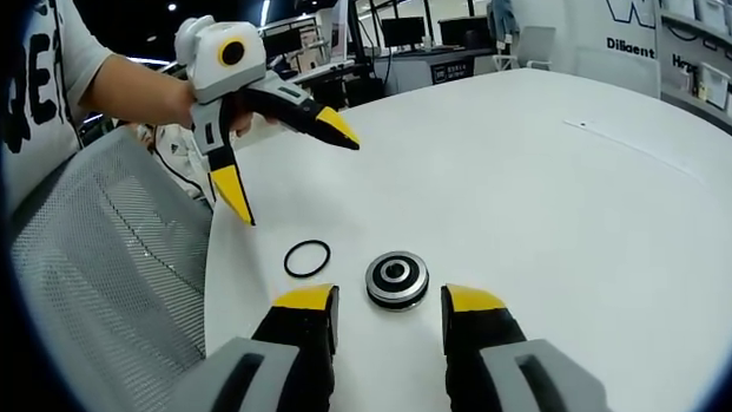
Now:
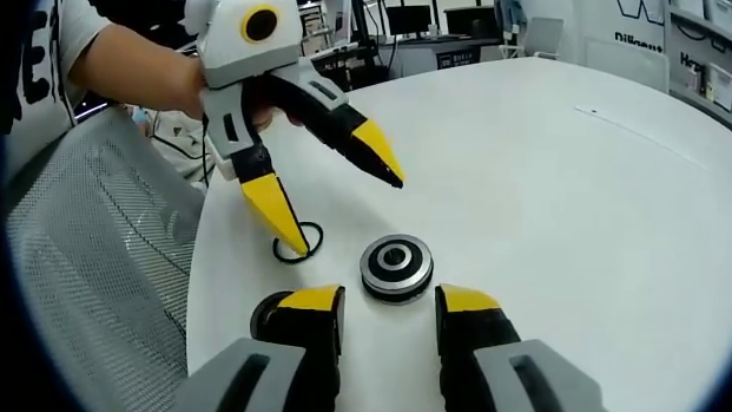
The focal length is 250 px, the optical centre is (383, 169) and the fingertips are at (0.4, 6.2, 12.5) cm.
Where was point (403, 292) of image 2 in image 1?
[403, 300]
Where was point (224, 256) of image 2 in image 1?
[237, 274]
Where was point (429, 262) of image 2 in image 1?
[425, 274]
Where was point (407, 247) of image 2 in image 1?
[405, 262]
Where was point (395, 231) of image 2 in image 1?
[395, 247]
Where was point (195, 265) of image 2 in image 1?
[208, 284]
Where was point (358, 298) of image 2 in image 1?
[364, 306]
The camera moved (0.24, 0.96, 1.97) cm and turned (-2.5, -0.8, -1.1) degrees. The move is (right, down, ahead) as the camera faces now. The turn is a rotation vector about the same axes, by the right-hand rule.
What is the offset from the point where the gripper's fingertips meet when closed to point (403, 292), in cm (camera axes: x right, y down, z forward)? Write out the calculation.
In image 1: (403, 300)
Lens distortion: small
With the camera's turn undone = (403, 300) rotated by (2.5, 0.8, 1.1) degrees = (404, 287)
Disparity in y = 287 - 292 = -5 px, too small to triangulate
Estimated depth ≈ 12.2 cm
Right of the camera ≈ 1.1 cm
Down from the camera ≈ 6.6 cm
Offset = (right, down, depth) - fingertips = (1.1, 6.6, 12.2) - (0.4, 6.2, 12.5) = (0.7, 0.4, -0.3) cm
Would closing now pinch that exact spot? yes
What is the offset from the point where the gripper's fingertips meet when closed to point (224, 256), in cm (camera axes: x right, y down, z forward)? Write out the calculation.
In image 1: (237, 274)
Lens distortion: too large to triangulate
Estimated depth ≈ 17.8 cm
Right of the camera ≈ -14.1 cm
Down from the camera ≈ 7.7 cm
Offset = (right, down, depth) - fingertips = (-14.1, 7.7, 17.8) - (0.4, 6.2, 12.5) = (-14.5, 1.5, 5.3) cm
Would closing now pinch that exact spot? no
